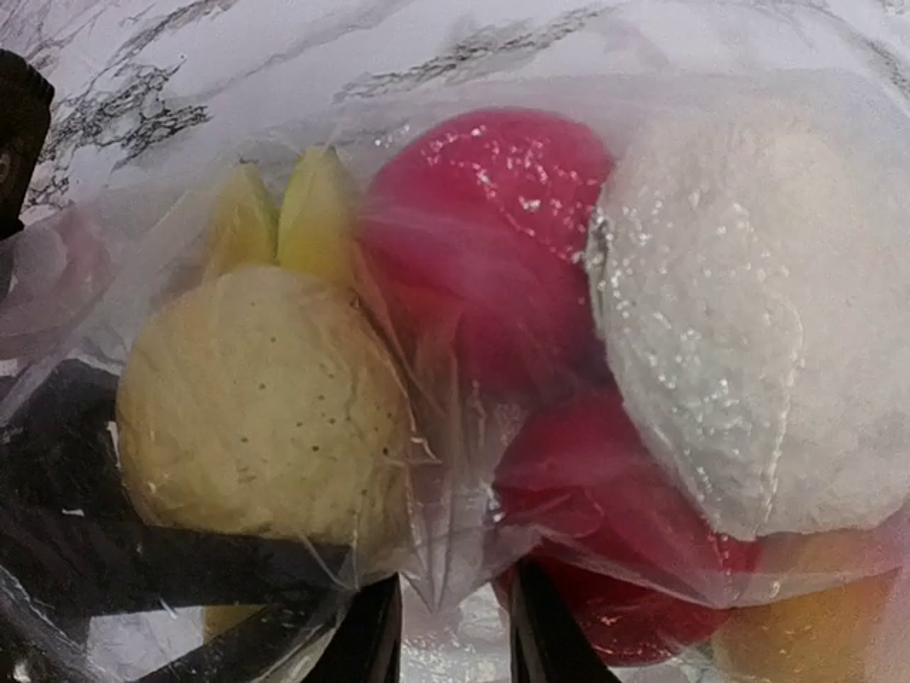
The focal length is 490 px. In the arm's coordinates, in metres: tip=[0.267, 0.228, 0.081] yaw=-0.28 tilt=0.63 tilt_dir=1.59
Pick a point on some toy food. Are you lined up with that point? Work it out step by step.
Toy food: pixel (475, 216)
Where the gripper would land if lowered vertically: (494, 511)
Gap right in the picture ≈ 0.005 m (measured in the arm's xy plane; from this camera angle, the point appears left of the landing spot)
Gap up in the picture ≈ 0.080 m
Picture right, in the arm's axes = (cos(yaw), sin(yaw)) = (cos(-0.28), sin(-0.28)) = (0.961, -0.276)
Picture up, in the arm's axes = (-sin(yaw), cos(yaw)) = (0.276, 0.961)
Move = gap right · picture right + gap up · picture up = 0.005 · (0.961, -0.276) + 0.080 · (0.276, 0.961) = (0.027, 0.075) m
Target = tip + move = (0.267, 0.228) + (0.027, 0.075) = (0.294, 0.303) m
Length of the move = √(0.027² + 0.075²) = 0.080 m
Lined up (within 0.02 m)? 0.080 ≥ 0.02, so no
